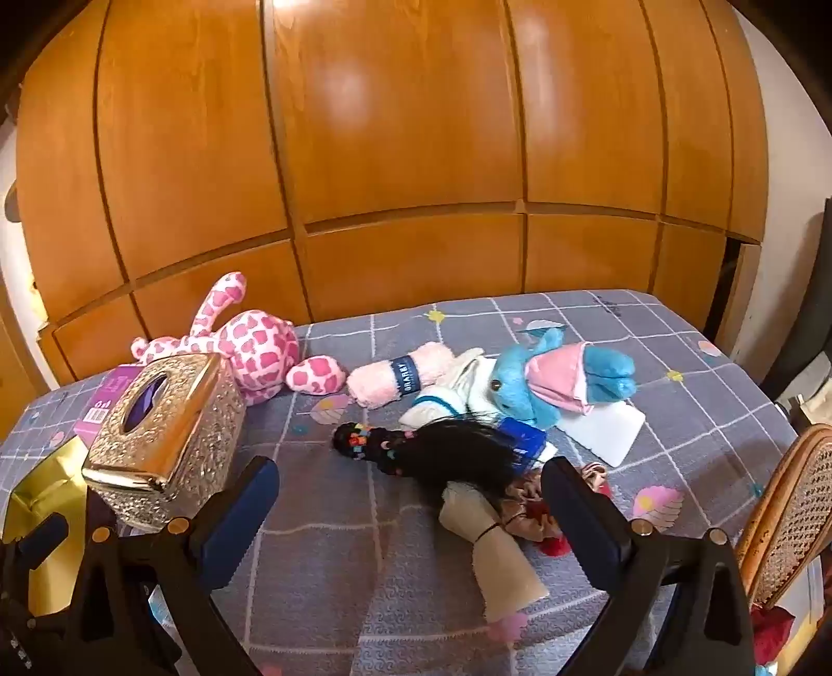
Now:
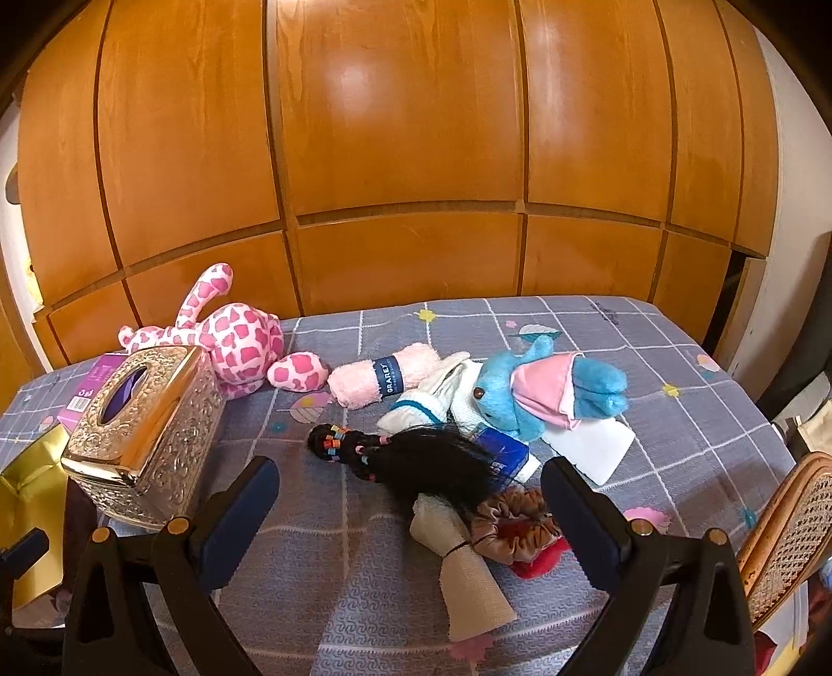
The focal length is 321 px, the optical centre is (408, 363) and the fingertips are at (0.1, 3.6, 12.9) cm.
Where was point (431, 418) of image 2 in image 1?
[452, 411]
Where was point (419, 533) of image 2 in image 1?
[450, 520]
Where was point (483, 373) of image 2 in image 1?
[498, 367]
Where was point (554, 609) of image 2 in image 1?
[582, 586]
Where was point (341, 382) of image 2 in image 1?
[360, 383]
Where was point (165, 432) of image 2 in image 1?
[191, 438]
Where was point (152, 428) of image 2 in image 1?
[178, 434]
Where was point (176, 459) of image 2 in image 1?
[203, 464]
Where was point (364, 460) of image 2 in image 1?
[390, 455]
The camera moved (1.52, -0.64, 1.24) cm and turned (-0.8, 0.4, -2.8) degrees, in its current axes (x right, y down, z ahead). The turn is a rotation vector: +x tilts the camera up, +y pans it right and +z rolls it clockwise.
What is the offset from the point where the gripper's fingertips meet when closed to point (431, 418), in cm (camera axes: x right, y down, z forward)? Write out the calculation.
Match in image 1: (452, 411)
Lens distortion: small
Without the rotation = (452, 411) rotated by (0.8, -0.4, 2.8) degrees = (447, 408)
Disparity in x = 447 − 431 = 16 px
Pixels from centre = 447 − 408 = 39 px
Depth = (focal length × move right − pixels from centre × move ahead) ÷ disparity = (321 × 1.52 − 39 × 1.24) ÷ 16 = (487.92 − 48.36) ÷ 16 = 439.56 ÷ 16 = 27.5 cm
Right of the camera = (x − centre x) × depth ÷ focal length = (431 − 408) × 27.5 ÷ 321 = 2.0 cm
Down from the camera = (y − centre y) × depth ÷ focal length = (418 − 363) × 27.5 ÷ 321 = 4.7 cm
Offset = (right, down, depth) − fingertips = (2.0, 4.7, 27.5) − (0.1, 3.6, 12.9) = (1.9, 1.1, 14.6) cm
Between the fingers? no
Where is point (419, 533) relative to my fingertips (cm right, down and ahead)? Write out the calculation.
Match in image 1: (450, 520)
Lens distortion: too large to triangulate
Estimated depth ≈ 20.8 cm
Right of the camera ≈ 0.8 cm
Down from the camera ≈ 12.3 cm
Offset = (right, down, depth) − fingertips = (0.8, 12.3, 20.8) − (0.1, 3.6, 12.9) = (0.7, 8.7, 7.9) cm
Between the fingers? no
